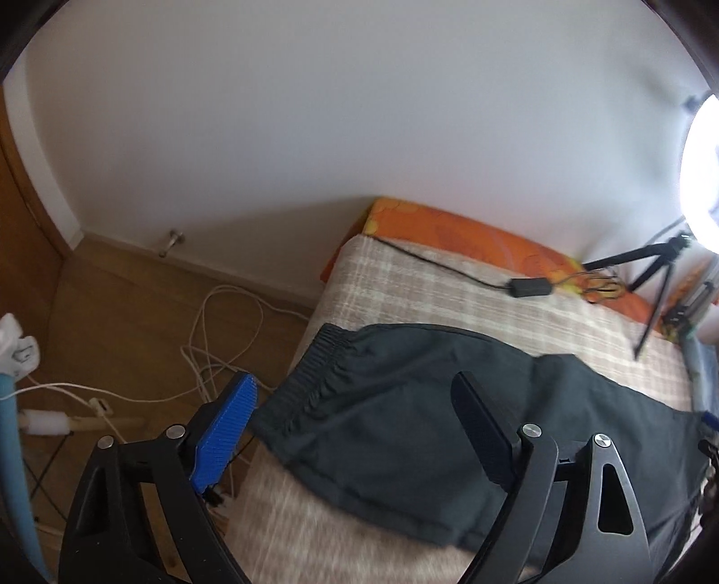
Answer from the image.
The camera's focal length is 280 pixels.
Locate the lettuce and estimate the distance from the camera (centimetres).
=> not in the image
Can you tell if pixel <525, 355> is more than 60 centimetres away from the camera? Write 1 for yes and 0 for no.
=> 0
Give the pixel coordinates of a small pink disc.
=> not in the image
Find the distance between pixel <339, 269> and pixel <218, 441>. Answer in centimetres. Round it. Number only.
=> 23
